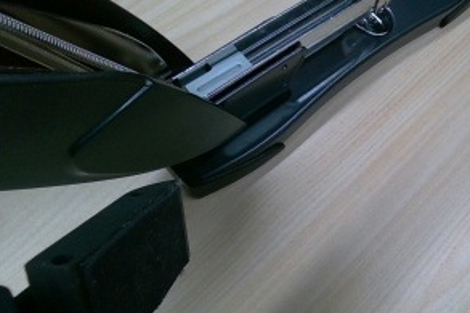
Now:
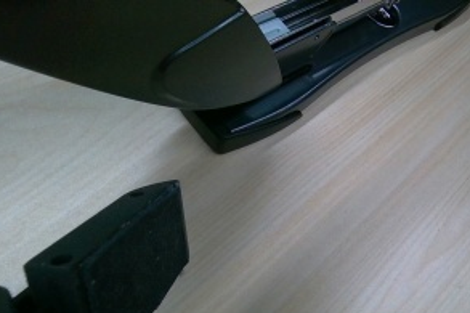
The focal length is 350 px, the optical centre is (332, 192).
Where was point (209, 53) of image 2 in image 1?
[126, 128]
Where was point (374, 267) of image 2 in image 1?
[366, 312]
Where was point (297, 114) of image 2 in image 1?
[279, 147]
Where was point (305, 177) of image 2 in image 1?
[289, 215]
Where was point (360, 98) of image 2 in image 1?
[350, 119]
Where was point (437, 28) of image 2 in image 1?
[442, 24]
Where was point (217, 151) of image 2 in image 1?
[194, 196]
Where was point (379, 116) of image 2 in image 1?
[373, 137]
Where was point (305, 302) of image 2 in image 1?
out of view
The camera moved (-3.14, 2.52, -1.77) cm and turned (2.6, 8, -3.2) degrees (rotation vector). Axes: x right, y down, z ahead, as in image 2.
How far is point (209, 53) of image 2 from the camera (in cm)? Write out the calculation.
Match in image 1: (126, 128)
Lens distortion: small
Without the rotation = (126, 128) rotated by (-2.6, -8, 3.2) degrees = (60, 125)
Disparity in x = 60 − 209 = -149 px
Pixels from centre = 60 − 332 = -272 px
Depth = (focal length × move right − pixels from centre × move ahead) / disparity = (350 × (-3.14) − (-272) × (-1.77)) / (-149) = (-1099 − 481.44) / (-149) = -1580.44 / (-149) = 10.6 cm
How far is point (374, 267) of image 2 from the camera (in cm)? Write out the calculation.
Match in image 1: (366, 312)
Lens distortion: small
Without the rotation = (366, 312) rotated by (-2.6, -8, 3.2) degrees = (310, 330)
Disparity in x = 310 − 374 = -64 px
Pixels from centre = 310 − 332 = -22 px
Depth = (focal length × move right − pixels from centre × move ahead) / disparity = (350 × (-3.14) − (-22) × (-1.77)) / (-64) = (-1099 − 38.94) / (-64) = -1137.94 / (-64) = 17.8 cm
